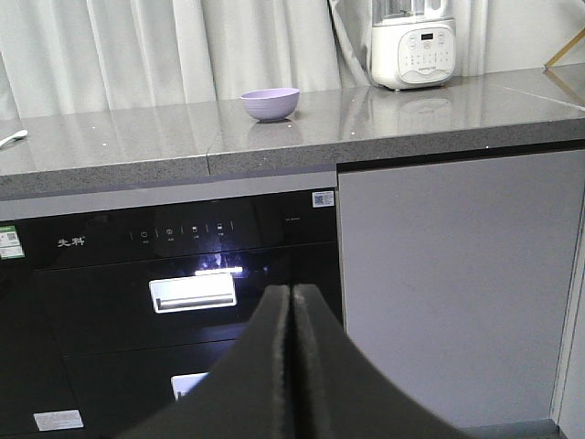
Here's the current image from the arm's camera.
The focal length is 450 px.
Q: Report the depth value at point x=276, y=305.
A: 10.3 centimetres
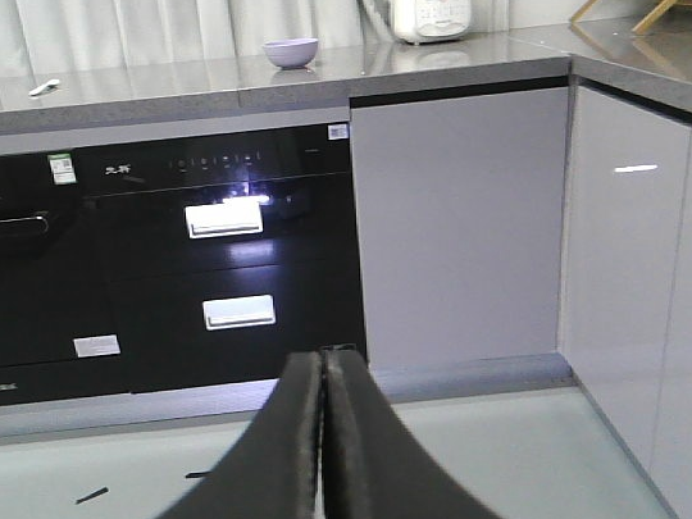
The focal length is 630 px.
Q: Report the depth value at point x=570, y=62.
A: 129.5 centimetres
